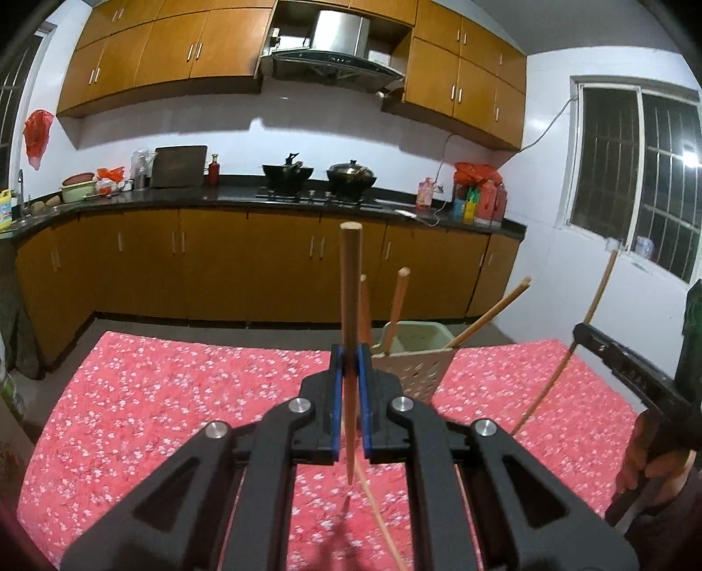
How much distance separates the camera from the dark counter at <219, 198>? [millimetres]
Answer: The range from the camera to the dark counter at <219, 198> is 1217 millimeters.
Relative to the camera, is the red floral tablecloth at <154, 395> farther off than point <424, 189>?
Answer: Nope
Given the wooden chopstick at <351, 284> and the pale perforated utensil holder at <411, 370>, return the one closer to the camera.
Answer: Depth-wise, of the wooden chopstick at <351, 284> and the pale perforated utensil holder at <411, 370>, the nearer is the wooden chopstick.
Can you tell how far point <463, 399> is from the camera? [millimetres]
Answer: The image puts point <463, 399> at a depth of 417 millimeters.
